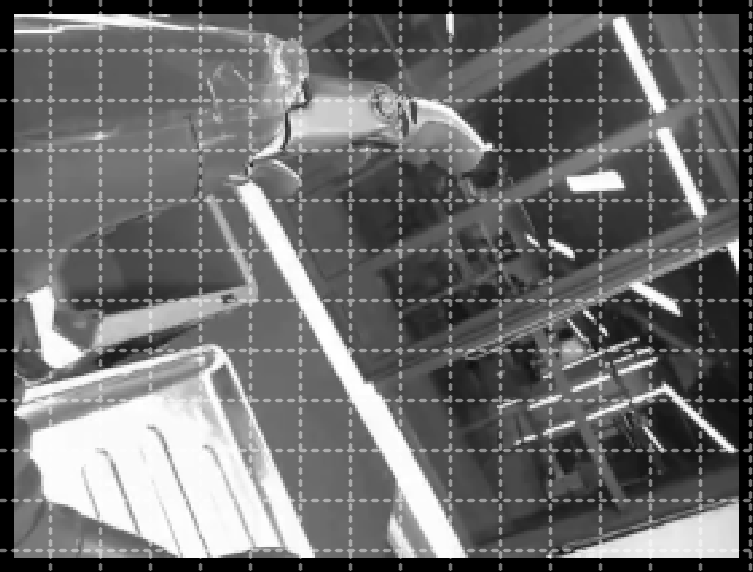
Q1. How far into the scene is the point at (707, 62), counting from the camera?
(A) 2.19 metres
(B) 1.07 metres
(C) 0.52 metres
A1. A

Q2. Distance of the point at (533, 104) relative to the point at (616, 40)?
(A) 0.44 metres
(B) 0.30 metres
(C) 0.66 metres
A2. A

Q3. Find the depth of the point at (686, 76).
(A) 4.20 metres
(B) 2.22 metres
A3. B

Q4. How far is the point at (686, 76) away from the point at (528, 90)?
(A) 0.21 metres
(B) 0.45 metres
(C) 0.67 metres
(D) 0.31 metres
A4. C

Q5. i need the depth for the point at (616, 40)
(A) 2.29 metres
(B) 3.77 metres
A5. A

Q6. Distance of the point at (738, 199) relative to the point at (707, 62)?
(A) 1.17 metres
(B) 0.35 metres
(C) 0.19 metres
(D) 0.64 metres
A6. D

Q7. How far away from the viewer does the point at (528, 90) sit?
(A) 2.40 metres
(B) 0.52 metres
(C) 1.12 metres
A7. A

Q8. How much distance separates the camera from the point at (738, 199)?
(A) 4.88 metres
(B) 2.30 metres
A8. B

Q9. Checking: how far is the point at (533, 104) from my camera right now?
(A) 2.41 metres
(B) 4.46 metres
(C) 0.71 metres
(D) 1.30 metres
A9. A

